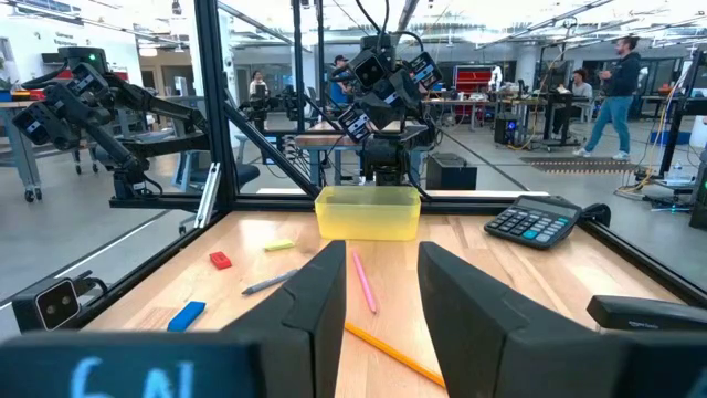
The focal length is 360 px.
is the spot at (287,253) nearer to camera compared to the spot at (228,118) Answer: yep
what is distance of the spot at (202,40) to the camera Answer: Relative to the camera, the spot at (202,40) sits at a depth of 67.5 centimeters.
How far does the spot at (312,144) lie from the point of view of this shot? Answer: The camera depth at the spot at (312,144) is 188.8 centimeters.
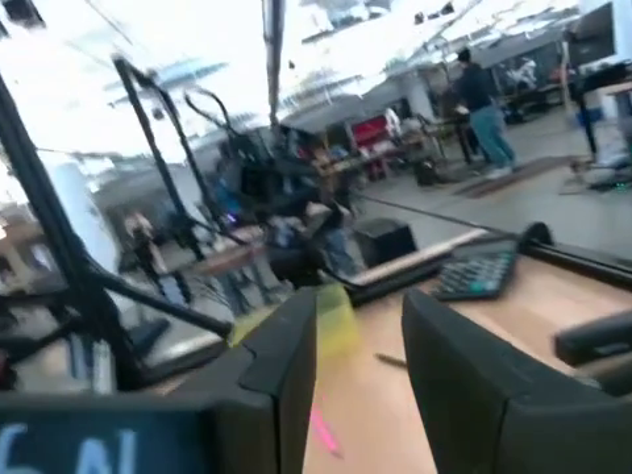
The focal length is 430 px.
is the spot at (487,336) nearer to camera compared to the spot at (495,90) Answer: yep
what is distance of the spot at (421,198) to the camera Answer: Relative to the camera, the spot at (421,198) sits at a depth of 512.2 centimeters.
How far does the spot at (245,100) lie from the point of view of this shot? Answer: The camera depth at the spot at (245,100) is 513.6 centimeters.
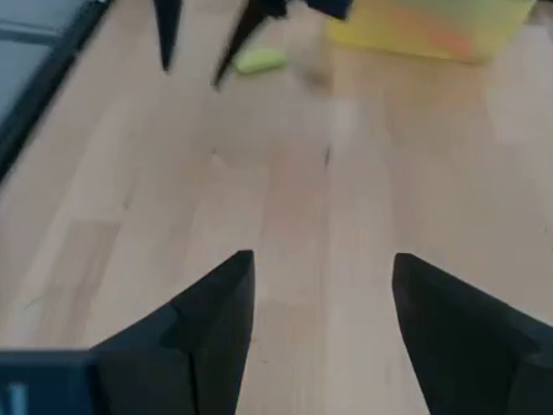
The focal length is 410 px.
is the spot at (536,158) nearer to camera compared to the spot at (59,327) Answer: nope
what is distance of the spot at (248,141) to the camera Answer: Relative to the camera, the spot at (248,141) sits at a depth of 32.2 centimeters.
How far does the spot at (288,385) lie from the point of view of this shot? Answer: The camera depth at the spot at (288,385) is 21.9 centimeters.
